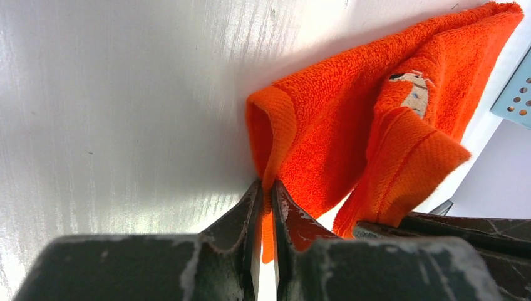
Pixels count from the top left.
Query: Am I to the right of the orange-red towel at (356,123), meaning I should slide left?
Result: No.
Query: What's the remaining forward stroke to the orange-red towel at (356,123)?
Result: Roughly 3.2 cm.
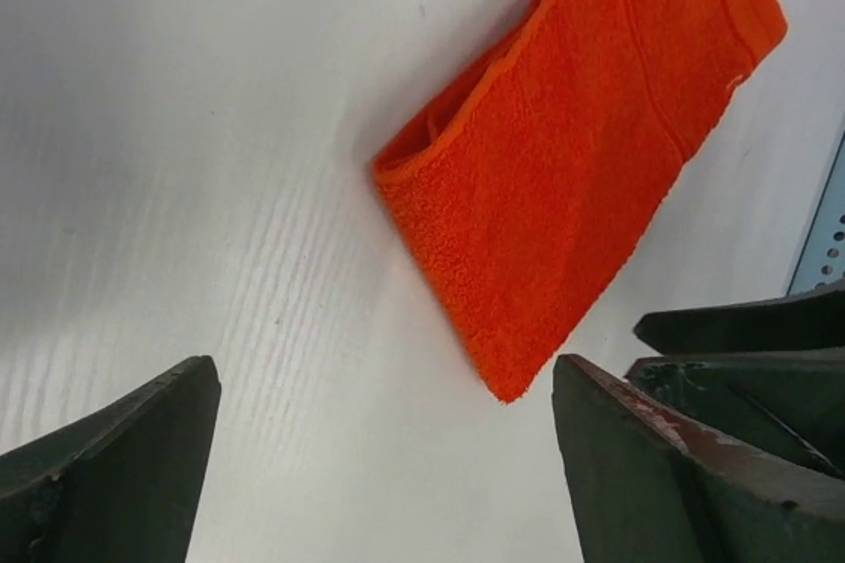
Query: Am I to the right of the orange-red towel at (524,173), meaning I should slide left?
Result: No.
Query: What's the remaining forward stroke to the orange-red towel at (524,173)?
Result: Roughly 11.1 cm.
